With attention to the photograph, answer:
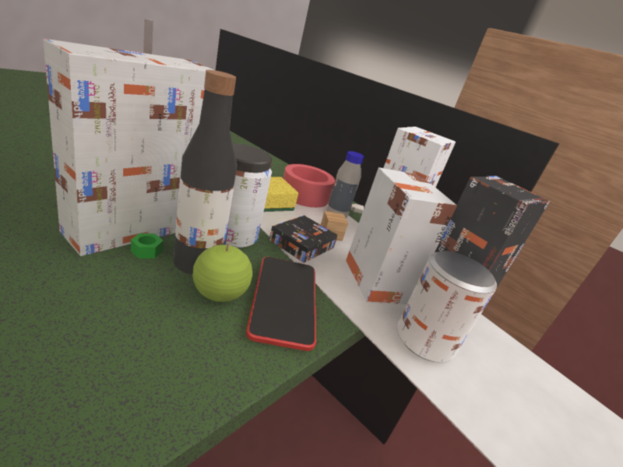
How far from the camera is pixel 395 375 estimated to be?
1180 millimetres

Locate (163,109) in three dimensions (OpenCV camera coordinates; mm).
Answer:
(-168, -141, 417)

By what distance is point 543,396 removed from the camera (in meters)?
0.416

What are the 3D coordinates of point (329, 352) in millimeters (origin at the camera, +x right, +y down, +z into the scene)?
(20, 132, 403)

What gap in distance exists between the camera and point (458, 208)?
1.474 ft

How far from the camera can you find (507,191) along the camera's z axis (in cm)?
41.6

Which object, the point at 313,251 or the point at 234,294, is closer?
the point at 234,294

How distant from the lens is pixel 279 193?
637mm

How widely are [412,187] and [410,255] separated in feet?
0.280

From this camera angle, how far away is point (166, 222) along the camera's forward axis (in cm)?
49.7

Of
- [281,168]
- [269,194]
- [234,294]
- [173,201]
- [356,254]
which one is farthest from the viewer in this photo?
[281,168]

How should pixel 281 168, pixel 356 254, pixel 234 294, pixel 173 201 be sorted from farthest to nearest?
pixel 281 168 → pixel 356 254 → pixel 173 201 → pixel 234 294

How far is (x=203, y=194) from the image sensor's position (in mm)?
400

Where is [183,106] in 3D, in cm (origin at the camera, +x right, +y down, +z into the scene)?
(-15.1, -15.0, 43.3)

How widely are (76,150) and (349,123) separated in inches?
33.44

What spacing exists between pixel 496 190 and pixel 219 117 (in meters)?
0.312

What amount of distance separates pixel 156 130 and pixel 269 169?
144 mm

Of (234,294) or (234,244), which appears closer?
(234,294)

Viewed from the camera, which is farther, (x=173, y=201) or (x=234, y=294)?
(x=173, y=201)

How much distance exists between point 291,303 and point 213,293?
94 millimetres

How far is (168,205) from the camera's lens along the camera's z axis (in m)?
0.486

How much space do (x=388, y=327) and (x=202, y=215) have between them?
10.29 inches

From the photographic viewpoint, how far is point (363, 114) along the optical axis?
1.065 meters
